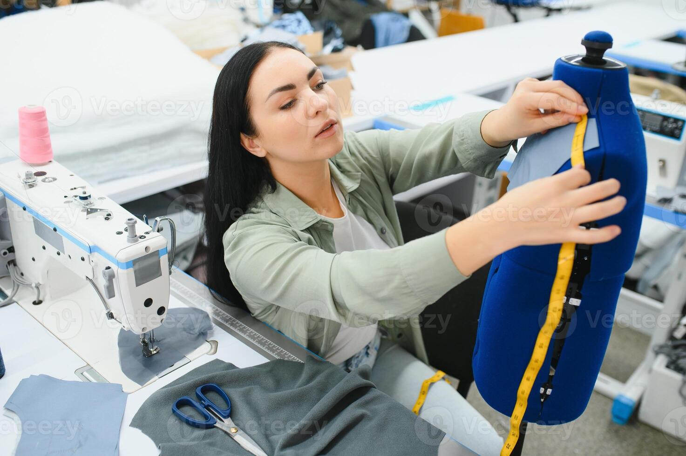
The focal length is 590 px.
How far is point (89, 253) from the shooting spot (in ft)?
3.39

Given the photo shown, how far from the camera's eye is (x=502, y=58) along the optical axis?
2.80 metres

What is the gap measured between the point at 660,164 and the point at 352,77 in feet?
4.12

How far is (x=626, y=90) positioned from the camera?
2.83 ft

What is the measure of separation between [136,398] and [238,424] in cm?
21

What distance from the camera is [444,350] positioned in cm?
159

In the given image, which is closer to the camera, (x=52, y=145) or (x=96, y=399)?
(x=96, y=399)

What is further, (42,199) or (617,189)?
(42,199)

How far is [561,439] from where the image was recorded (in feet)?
6.62

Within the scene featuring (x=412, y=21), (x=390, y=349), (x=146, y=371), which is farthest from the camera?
(x=412, y=21)

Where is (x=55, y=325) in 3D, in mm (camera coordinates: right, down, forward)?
(-583, 198, 1195)

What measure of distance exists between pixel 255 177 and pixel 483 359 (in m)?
0.58

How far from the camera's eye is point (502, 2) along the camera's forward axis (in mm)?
4430

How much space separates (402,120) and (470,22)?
8.21 ft

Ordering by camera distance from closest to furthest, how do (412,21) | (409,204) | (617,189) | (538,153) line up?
1. (617,189)
2. (538,153)
3. (409,204)
4. (412,21)

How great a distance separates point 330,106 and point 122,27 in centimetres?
120

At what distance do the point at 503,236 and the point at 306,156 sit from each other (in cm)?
49

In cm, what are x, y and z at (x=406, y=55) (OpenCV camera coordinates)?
(31, -83, 285)

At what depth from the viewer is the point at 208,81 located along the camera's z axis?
75.1 inches

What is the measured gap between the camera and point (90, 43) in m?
1.90

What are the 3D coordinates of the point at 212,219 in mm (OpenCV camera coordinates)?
(-275, -17, 1241)

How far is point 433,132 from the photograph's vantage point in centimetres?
133
